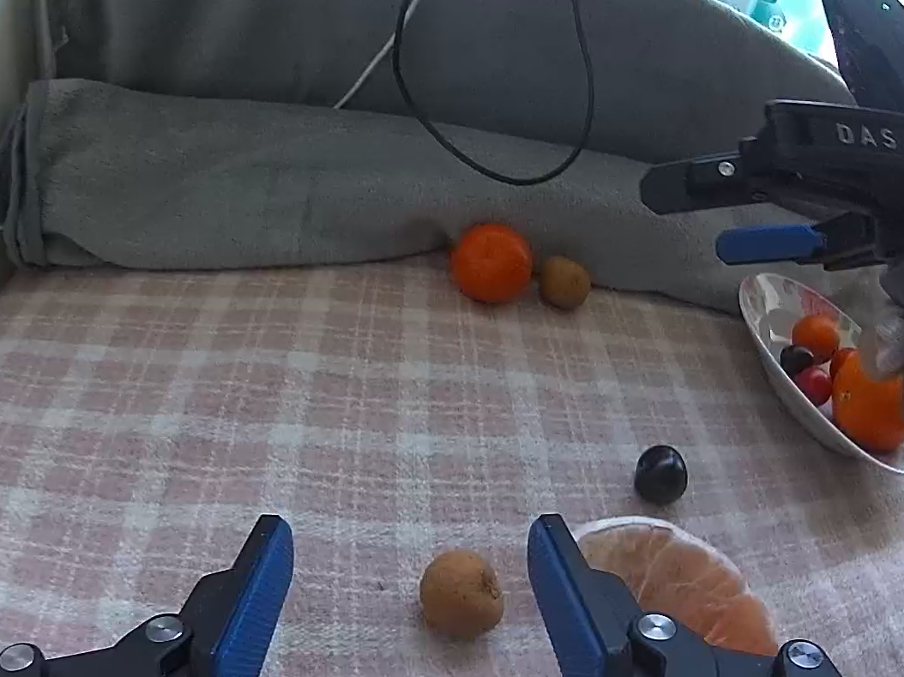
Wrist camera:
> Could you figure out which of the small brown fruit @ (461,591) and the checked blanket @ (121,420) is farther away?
checked blanket
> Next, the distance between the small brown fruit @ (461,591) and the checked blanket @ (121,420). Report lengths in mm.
143
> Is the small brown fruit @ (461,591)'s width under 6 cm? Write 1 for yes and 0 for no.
1
